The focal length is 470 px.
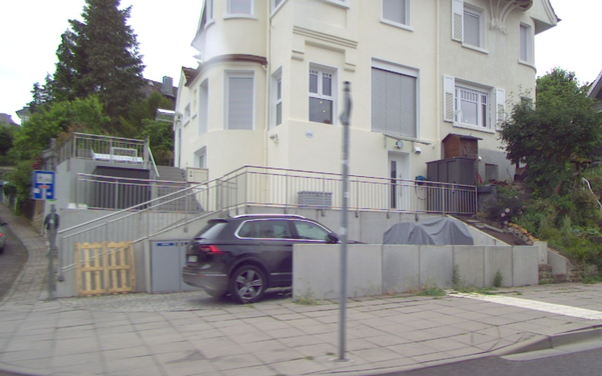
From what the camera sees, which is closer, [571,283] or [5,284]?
[571,283]

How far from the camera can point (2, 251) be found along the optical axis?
18962mm

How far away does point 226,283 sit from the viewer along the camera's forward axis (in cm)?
863

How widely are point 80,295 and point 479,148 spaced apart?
14587mm

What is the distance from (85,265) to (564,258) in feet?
40.4

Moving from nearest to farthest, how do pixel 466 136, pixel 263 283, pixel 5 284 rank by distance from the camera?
pixel 263 283 → pixel 5 284 → pixel 466 136

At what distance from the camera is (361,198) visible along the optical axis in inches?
615

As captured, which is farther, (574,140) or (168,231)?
(574,140)

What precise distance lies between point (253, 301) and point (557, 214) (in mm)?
11597

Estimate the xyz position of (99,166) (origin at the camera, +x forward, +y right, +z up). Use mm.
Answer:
(16247, -6617, 662)

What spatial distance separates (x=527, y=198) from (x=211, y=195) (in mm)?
10561

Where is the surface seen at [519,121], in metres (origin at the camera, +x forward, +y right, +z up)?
(15.37, 7.32, 2.16)

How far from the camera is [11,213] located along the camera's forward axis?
33.7 metres

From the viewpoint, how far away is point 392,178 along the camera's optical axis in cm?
1651

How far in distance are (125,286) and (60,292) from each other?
1.38 meters

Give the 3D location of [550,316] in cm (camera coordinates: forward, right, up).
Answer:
(642, 360, -178)

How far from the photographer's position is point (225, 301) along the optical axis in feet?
27.6

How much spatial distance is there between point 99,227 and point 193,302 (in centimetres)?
606

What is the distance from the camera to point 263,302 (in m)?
8.47

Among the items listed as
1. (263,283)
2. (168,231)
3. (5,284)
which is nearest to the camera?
(263,283)

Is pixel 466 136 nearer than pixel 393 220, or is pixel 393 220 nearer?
pixel 393 220

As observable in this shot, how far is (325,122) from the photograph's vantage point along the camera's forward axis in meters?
15.3

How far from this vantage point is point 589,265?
12.8 m
